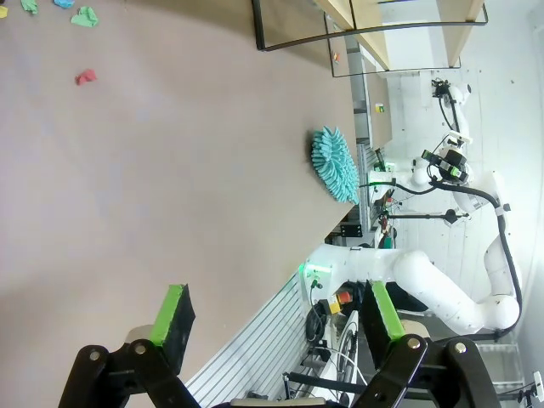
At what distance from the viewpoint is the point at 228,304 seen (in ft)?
1.31

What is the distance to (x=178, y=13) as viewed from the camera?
0.30 metres

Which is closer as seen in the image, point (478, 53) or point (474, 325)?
point (474, 325)

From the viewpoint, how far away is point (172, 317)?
4.35 inches

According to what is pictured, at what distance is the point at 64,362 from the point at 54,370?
0.47 inches

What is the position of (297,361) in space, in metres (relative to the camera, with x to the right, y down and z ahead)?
(0.087, 0.525, 0.969)

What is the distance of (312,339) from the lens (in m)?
1.11

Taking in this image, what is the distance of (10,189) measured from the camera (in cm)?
16.4

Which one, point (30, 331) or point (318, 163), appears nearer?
point (30, 331)

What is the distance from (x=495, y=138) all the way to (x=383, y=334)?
3.47m

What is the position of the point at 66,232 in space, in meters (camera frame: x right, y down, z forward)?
(-0.164, 0.019, 0.209)

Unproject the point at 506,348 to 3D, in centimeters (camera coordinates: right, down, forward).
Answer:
(286.2, 171.5, 269.6)

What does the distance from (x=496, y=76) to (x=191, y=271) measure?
3487mm

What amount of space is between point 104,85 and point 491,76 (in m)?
3.51

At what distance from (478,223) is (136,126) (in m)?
3.59

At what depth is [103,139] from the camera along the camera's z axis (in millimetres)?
237

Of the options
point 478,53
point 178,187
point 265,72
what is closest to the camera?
point 178,187

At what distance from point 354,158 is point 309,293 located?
0.48 metres

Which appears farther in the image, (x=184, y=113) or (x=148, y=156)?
(x=184, y=113)

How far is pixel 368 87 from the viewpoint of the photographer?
1.74m

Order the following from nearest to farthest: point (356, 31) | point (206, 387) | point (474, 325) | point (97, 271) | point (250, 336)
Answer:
1. point (97, 271)
2. point (356, 31)
3. point (206, 387)
4. point (250, 336)
5. point (474, 325)

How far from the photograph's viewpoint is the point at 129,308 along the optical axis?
10.32 inches

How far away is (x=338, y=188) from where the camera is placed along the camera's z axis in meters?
0.74
